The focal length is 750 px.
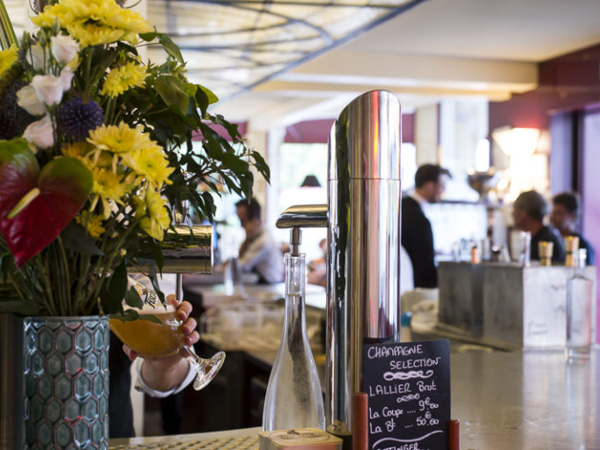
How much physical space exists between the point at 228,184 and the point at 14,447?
35 cm

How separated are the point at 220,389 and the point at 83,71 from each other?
253 cm

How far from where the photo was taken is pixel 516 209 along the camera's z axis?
15.2ft

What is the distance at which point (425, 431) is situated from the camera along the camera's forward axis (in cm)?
79

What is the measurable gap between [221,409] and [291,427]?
2300 mm

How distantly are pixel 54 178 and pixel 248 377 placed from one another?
2260 millimetres

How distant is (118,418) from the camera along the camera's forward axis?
1.76 m

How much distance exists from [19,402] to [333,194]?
0.39 metres

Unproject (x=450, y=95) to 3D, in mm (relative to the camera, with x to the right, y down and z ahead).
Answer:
(1793, -1542, 8959)

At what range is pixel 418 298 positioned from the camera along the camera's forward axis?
287 centimetres

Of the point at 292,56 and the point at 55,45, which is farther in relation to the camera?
the point at 292,56

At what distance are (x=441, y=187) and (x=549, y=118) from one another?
2723 mm

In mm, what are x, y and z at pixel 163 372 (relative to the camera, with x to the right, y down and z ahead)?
(-263, 283, 1437)

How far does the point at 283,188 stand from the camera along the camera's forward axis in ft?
47.0

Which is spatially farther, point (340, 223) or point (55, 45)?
point (340, 223)

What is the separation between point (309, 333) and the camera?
2559mm

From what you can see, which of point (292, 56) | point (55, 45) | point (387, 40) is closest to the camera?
point (55, 45)

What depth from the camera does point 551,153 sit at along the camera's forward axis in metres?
7.76

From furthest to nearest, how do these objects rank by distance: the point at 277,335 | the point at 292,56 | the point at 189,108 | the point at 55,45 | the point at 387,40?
the point at 387,40, the point at 292,56, the point at 277,335, the point at 189,108, the point at 55,45

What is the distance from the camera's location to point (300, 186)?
40.5 ft

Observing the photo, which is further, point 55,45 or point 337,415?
point 337,415

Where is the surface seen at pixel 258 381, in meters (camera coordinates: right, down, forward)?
(-0.15, 0.56, 2.66)

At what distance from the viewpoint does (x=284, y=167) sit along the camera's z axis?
1417 centimetres
